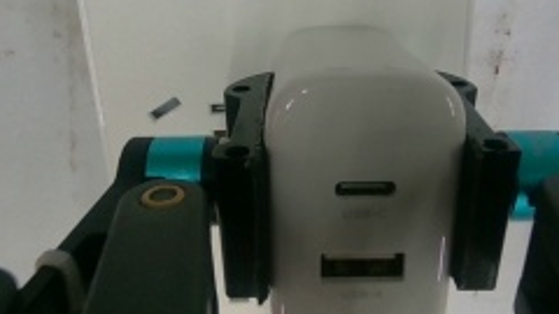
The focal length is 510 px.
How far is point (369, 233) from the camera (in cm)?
9.0
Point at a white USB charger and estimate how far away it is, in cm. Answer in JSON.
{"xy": [366, 203], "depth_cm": 8.8}
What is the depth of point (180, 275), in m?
0.060
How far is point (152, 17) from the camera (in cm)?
11.0
